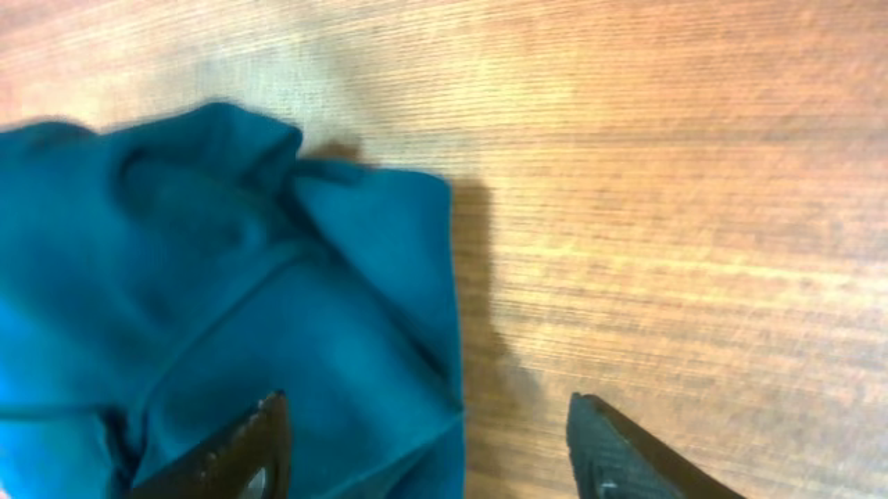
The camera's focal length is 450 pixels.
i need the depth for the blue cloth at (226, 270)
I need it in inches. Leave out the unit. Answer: 5.8
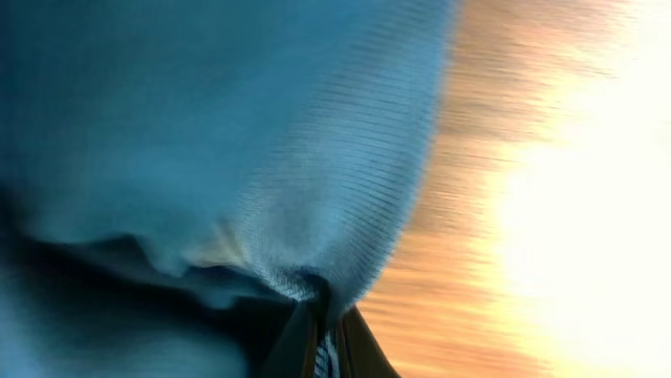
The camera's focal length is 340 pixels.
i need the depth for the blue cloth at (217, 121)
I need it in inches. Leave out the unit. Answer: 4.7
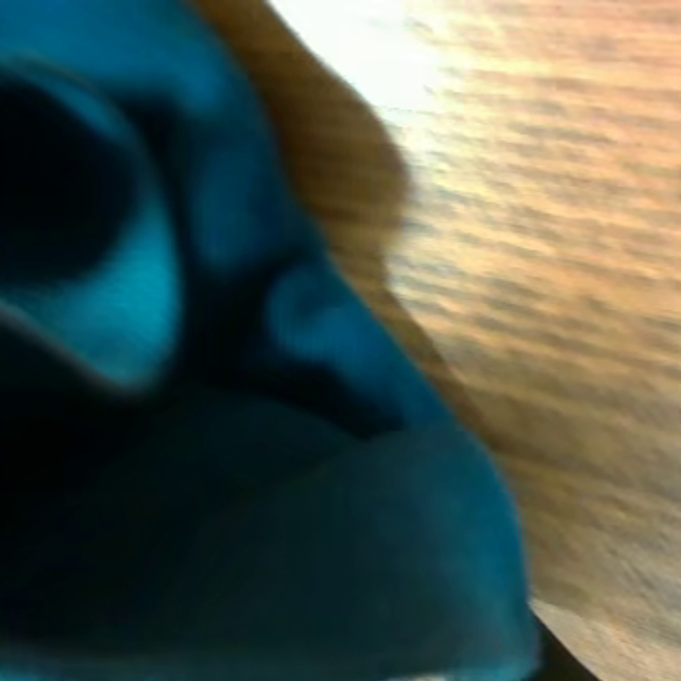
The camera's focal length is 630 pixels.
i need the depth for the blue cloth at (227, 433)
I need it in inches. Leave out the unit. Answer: 3.9
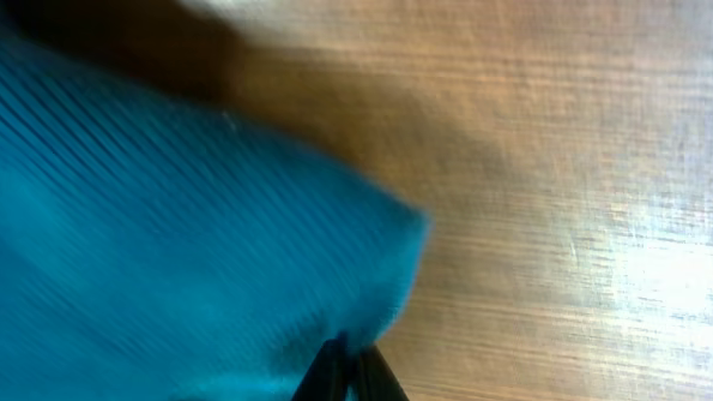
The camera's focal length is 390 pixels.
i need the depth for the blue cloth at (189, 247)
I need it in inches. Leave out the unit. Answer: 3.7
